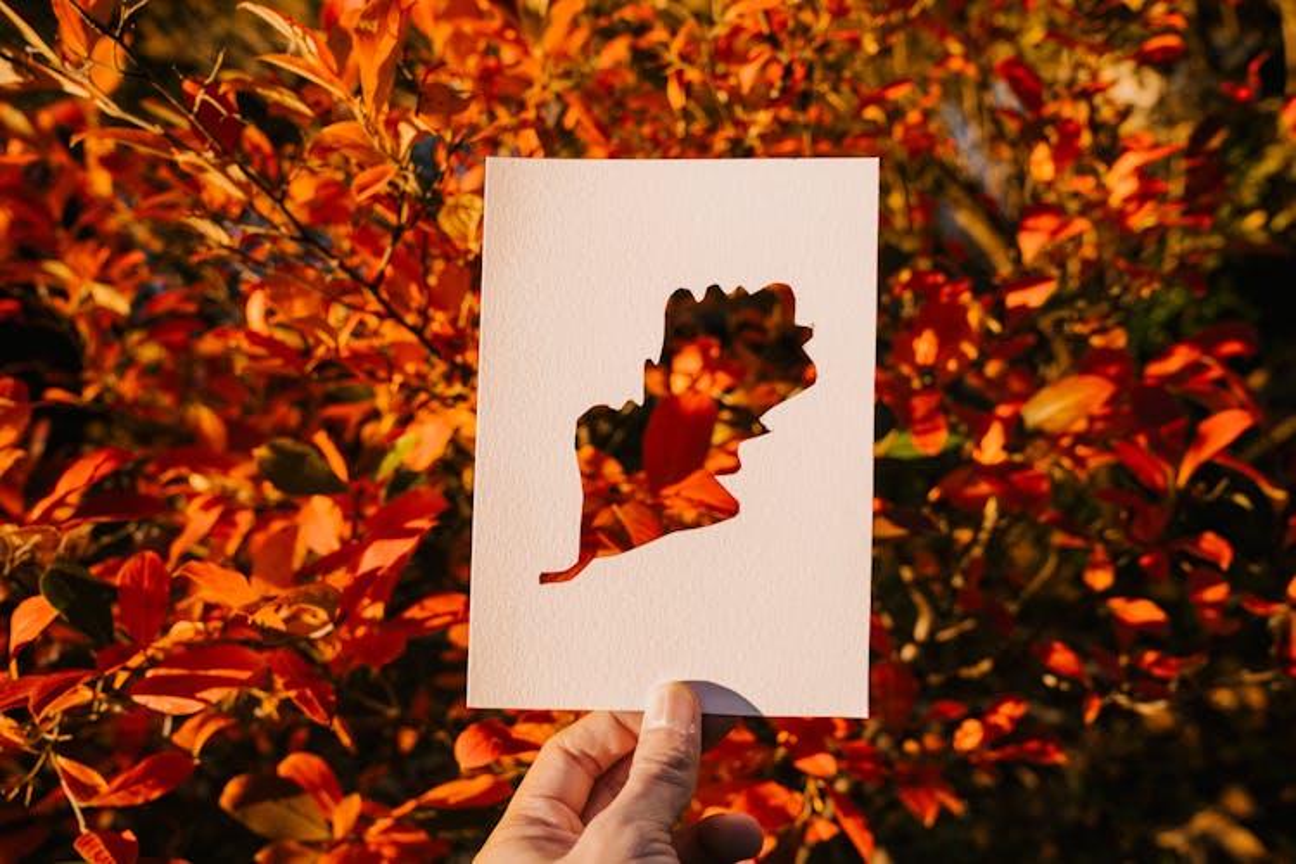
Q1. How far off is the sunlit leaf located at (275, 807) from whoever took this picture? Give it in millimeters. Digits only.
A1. 564

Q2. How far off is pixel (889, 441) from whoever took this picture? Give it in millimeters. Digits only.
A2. 610

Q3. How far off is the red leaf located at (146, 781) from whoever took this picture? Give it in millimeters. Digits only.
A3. 508

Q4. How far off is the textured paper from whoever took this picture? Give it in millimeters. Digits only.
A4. 489

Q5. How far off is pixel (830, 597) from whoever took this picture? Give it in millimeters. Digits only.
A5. 485

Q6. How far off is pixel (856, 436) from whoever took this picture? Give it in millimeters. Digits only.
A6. 481

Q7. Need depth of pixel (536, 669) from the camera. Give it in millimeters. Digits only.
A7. 488

